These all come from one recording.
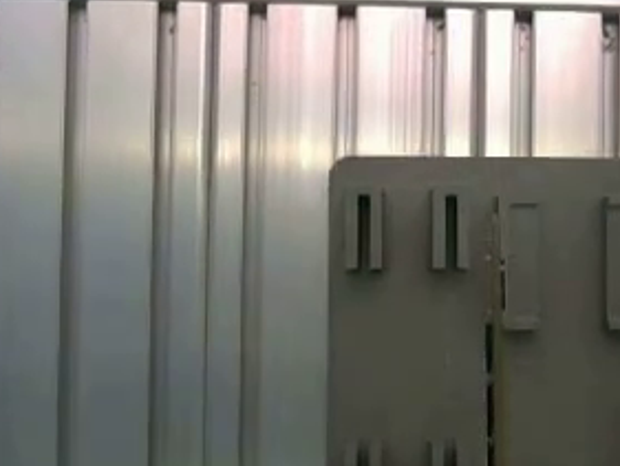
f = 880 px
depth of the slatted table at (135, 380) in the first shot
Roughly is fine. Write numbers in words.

sixteen inches

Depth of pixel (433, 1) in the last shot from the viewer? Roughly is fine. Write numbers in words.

fifteen inches

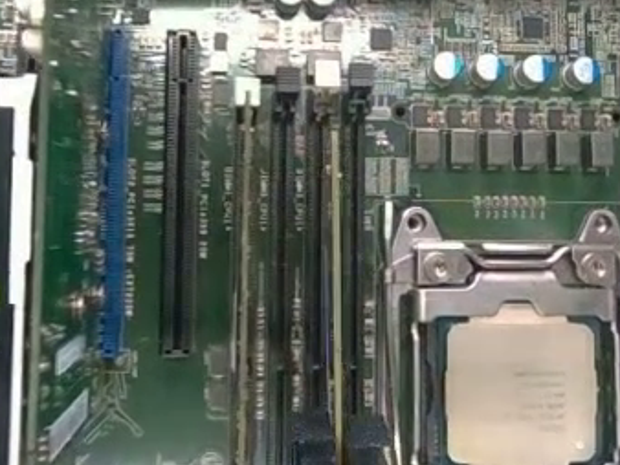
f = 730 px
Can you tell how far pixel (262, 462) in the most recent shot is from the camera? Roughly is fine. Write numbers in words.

eight inches

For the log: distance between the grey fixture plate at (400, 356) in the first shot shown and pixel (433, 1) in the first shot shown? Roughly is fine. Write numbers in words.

six inches

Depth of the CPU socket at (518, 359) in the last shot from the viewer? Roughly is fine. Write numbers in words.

eight inches

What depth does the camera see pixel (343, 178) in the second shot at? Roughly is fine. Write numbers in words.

eight inches

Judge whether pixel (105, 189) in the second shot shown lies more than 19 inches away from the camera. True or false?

false

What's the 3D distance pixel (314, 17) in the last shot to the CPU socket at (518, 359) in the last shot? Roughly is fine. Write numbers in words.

four inches

